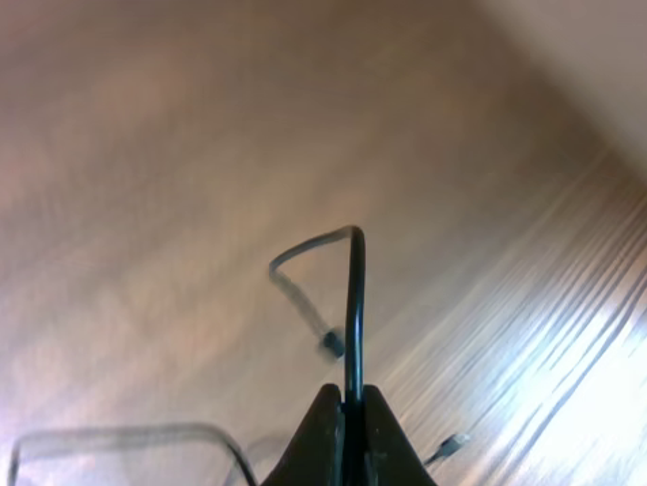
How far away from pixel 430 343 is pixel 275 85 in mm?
275

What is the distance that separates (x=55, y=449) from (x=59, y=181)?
0.21 m

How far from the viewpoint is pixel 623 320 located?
1.371ft

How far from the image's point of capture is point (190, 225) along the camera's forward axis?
38.1 cm

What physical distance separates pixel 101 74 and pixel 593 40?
469 millimetres

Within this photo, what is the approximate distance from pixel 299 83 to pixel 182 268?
199mm

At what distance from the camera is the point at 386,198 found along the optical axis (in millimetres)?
407

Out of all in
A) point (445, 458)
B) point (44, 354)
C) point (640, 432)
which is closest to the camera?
point (44, 354)

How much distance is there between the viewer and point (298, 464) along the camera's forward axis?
0.200ft

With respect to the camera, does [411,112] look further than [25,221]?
Yes

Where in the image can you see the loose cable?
(356, 298)

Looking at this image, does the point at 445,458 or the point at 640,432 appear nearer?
the point at 445,458

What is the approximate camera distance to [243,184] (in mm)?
392

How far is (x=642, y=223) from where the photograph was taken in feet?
1.44

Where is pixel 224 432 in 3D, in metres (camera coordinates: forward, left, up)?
(0.359, 0.078, -0.152)

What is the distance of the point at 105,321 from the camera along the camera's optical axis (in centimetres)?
36.1

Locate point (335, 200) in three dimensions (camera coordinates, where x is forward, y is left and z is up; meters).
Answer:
(0.400, -0.011, 0.038)

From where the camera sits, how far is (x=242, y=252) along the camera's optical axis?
383 millimetres
